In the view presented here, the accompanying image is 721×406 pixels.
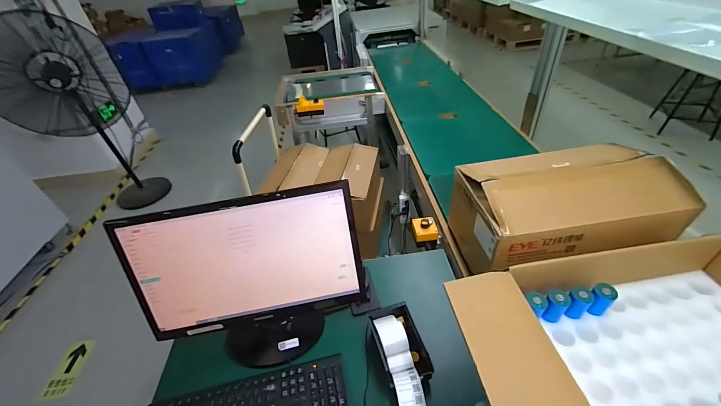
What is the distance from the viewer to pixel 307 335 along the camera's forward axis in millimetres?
823

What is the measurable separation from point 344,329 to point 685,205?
859 mm

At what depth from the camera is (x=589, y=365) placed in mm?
597

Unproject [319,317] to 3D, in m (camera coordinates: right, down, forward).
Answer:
(-0.113, 0.317, 0.869)

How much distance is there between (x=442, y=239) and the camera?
1.071 meters

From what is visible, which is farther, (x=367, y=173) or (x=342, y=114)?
(x=342, y=114)

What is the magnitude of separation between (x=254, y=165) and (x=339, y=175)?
44.6cm

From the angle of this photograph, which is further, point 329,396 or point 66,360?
point 66,360

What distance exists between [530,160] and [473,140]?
0.710 metres

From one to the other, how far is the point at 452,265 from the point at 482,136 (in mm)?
869

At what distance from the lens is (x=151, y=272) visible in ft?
2.290

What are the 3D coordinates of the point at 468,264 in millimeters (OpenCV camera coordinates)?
(321, 181, 932)

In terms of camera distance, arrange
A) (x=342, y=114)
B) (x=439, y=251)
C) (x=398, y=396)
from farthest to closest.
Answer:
(x=342, y=114) > (x=439, y=251) > (x=398, y=396)

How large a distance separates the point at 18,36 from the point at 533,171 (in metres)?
2.764

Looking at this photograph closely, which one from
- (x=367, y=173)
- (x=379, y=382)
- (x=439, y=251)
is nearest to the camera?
(x=379, y=382)

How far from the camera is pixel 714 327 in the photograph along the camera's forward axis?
630 millimetres

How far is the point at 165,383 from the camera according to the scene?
817mm

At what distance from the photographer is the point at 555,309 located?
25.02 inches

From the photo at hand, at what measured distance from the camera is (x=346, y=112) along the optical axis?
1.979 m

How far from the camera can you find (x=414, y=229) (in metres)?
1.062

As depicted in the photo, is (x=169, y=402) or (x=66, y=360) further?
(x=66, y=360)

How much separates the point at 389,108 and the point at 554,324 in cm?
153.3

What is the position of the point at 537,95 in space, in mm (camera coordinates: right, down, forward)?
(759, -459, 1343)
